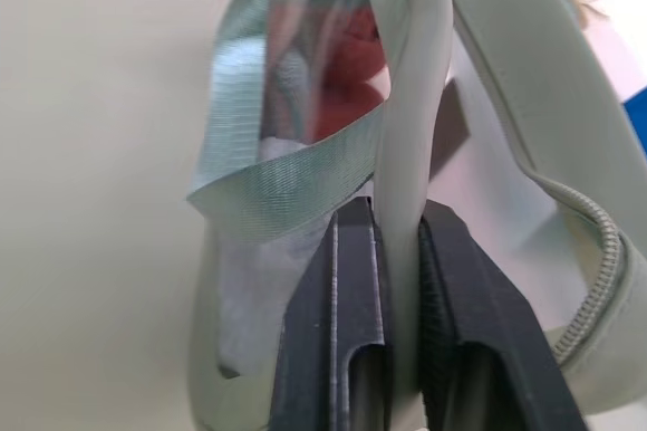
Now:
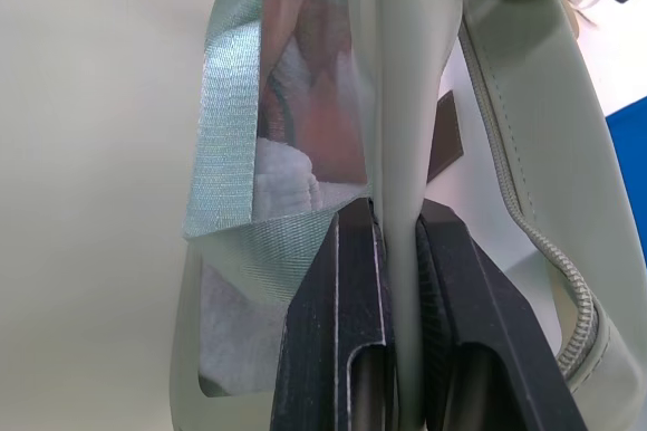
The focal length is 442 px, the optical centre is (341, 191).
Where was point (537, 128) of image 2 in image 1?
[534, 71]
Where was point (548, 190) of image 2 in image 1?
[550, 125]
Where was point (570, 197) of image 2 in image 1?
[572, 128]
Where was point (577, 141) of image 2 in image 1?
[574, 77]
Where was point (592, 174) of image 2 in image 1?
[593, 105]
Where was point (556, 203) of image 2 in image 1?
[558, 136]
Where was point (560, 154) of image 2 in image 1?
[559, 91]
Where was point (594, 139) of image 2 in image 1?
[591, 73]
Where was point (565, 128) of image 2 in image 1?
[561, 68]
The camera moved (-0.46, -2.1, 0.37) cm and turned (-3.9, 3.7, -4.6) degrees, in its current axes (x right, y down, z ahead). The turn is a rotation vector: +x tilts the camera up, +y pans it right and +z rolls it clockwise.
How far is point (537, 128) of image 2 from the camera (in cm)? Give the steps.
Match in image 1: (534, 71)
Lens distortion: small
With the camera's turn undone = (534, 71) rotated by (3.9, -3.7, 4.6) degrees = (514, 57)
Shift in y = 57 - 128 = -71 px
Pixels from centre = 57 - 191 = -134 px
Depth = (focal length * move down - pixels from centre * move ahead) / shift = (442 * (-2.1) - (-134) * 0.37) / (-71) = (-928.2 - (-49.58)) / (-71) = -878.62 / (-71) = 12.4 cm
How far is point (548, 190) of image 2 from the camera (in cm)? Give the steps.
Match in image 1: (550, 125)
Lens distortion: small
With the camera's turn undone = (550, 125) rotated by (3.9, -3.7, 4.6) degrees = (524, 112)
Shift in y = 112 - 190 = -78 px
Pixels from centre = 112 - 191 = -79 px
Depth = (focal length * move down - pixels from centre * move ahead) / shift = (442 * (-2.1) - (-79) * 0.37) / (-78) = (-928.2 - (-29.23)) / (-78) = -898.97 / (-78) = 11.5 cm
